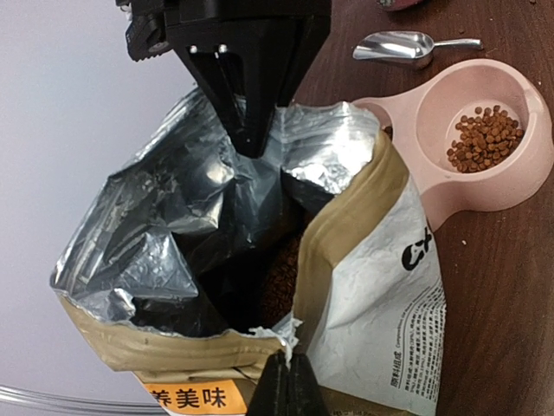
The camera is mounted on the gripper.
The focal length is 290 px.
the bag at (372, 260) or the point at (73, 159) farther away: The point at (73, 159)
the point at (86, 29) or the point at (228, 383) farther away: The point at (86, 29)
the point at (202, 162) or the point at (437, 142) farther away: The point at (437, 142)
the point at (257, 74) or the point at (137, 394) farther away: The point at (137, 394)
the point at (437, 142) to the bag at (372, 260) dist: 0.232 metres
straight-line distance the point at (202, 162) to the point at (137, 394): 0.739 metres
